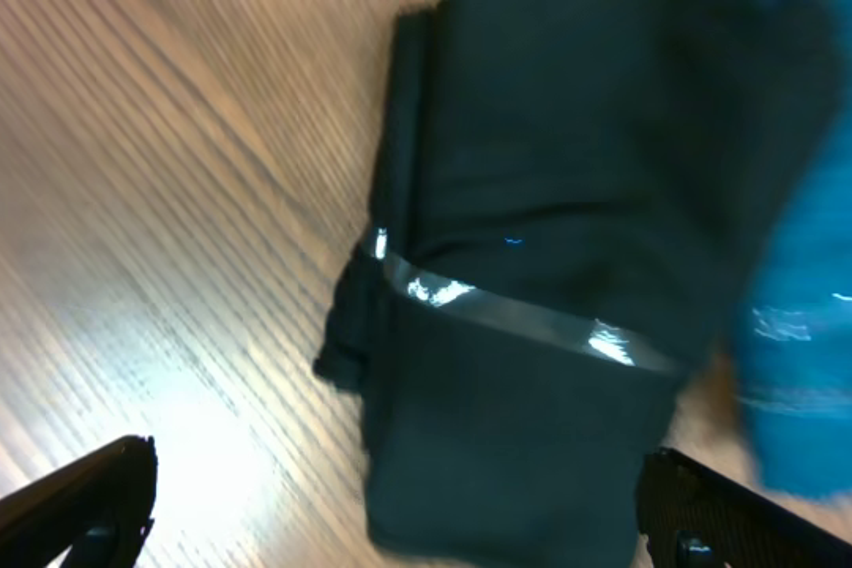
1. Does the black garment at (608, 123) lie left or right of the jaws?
Right
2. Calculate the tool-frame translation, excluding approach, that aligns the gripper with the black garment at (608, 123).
Right 8 cm and up 4 cm
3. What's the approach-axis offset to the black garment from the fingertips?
13 cm
